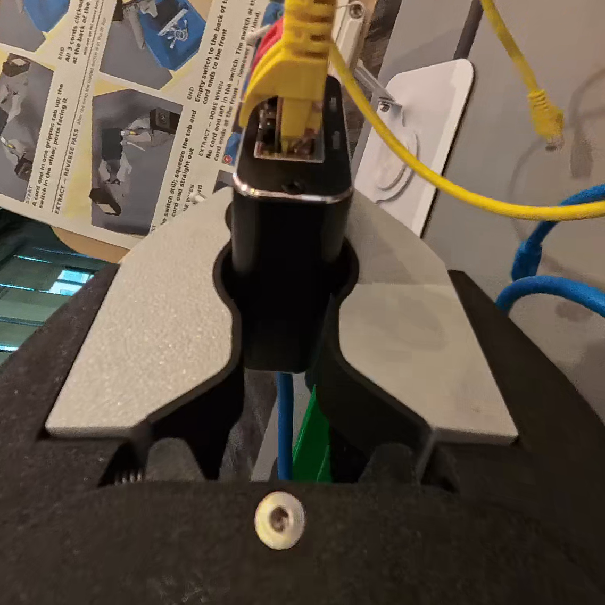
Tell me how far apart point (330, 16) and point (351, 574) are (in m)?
0.076

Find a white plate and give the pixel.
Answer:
[411, 137]

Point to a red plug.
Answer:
[269, 41]

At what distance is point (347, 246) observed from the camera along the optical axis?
0.100m

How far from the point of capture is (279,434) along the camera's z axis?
0.466 ft

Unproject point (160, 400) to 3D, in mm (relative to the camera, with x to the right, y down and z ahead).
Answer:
(-22, 14, 69)

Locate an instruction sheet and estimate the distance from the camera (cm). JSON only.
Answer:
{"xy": [107, 68], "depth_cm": 33.3}

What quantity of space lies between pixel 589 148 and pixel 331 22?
28.8 centimetres

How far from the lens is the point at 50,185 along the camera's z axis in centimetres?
36.5

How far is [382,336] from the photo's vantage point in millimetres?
81

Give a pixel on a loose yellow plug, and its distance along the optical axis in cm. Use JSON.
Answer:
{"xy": [547, 115], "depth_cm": 26.1}

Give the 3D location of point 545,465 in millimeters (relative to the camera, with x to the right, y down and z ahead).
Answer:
(33, 21, 66)

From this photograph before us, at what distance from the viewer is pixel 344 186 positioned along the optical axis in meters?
0.077

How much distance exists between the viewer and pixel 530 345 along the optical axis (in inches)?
3.20

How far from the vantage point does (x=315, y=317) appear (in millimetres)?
99

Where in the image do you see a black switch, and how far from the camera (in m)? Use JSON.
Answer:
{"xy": [287, 267], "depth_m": 0.087}

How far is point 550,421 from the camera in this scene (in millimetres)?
71
